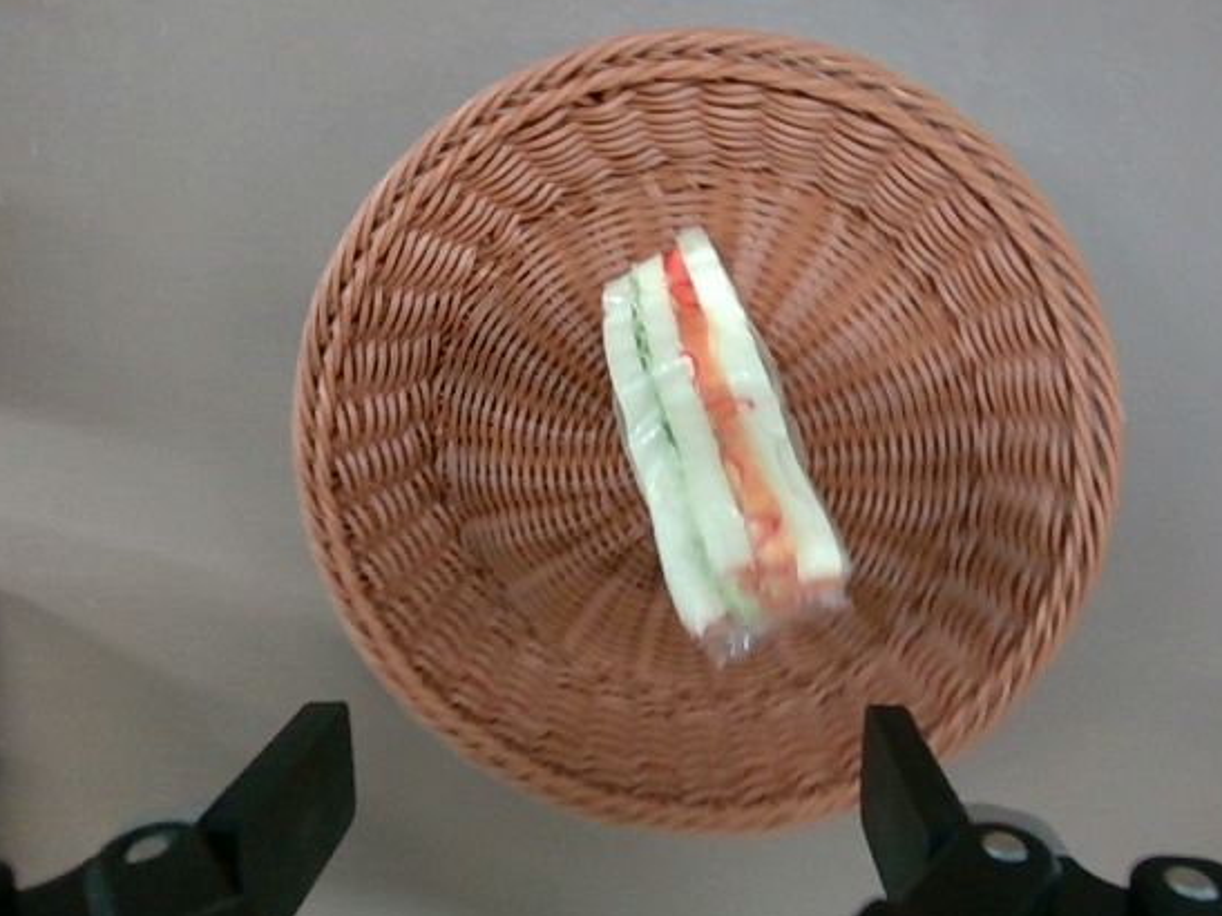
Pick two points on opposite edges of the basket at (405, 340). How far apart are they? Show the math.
Actual size ~ 28.8 cm
Edges: (336, 596), (1077, 263)
Apparent size = sqrt((1077 - 336)**2 + (596 - 263)**2) = 812 px
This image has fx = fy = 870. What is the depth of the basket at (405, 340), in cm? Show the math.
Distance from the camera = focal length * actual size / apparent size = 870 * 28.8 / 812 = 30.9 cm
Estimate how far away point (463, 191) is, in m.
0.304
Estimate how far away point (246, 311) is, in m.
0.363
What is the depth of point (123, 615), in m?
0.404
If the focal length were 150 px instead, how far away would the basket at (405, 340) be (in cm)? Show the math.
Distance from the camera = focal length * actual size / apparent size = 150 * 28.8 / 812 = 5.3 cm
